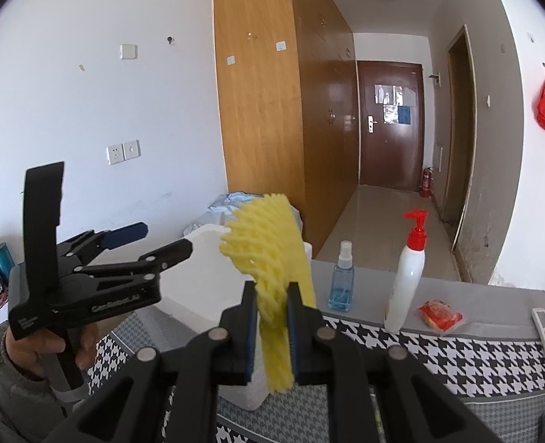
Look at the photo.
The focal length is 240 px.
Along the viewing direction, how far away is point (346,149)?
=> Relative to the camera, point (346,149) sits at a depth of 2.459 m.
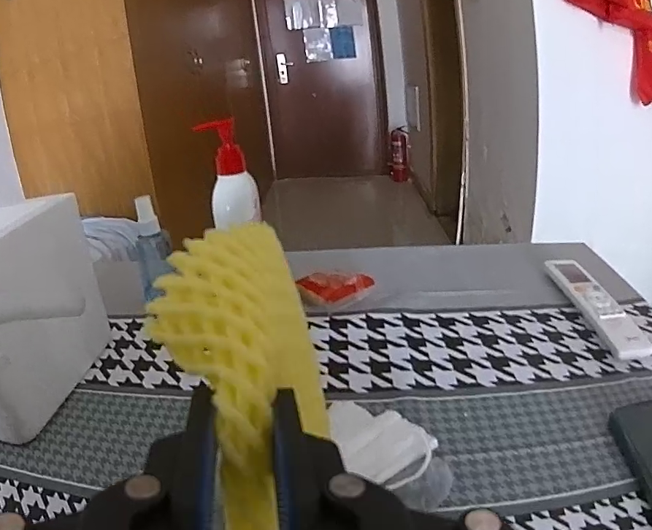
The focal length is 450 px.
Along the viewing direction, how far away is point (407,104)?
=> Relative to the camera, point (407,104) sits at a depth of 3.440 m.
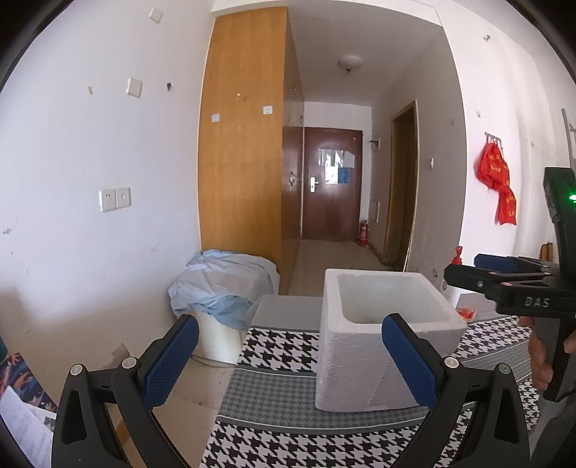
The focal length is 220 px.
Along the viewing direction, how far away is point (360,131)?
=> Relative to the camera, point (360,131) sits at a depth of 3.315 m.
